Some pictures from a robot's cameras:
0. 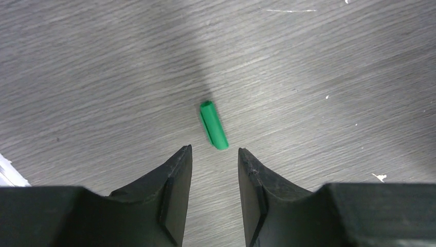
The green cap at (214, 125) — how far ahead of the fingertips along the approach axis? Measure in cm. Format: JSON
{"value_cm": 3.1}

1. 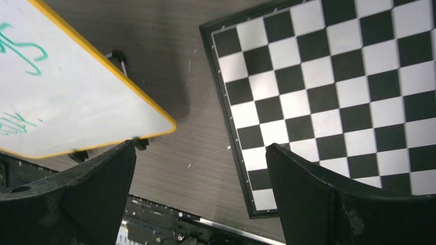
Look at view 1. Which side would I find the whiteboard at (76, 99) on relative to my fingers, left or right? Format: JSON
{"value": "left"}

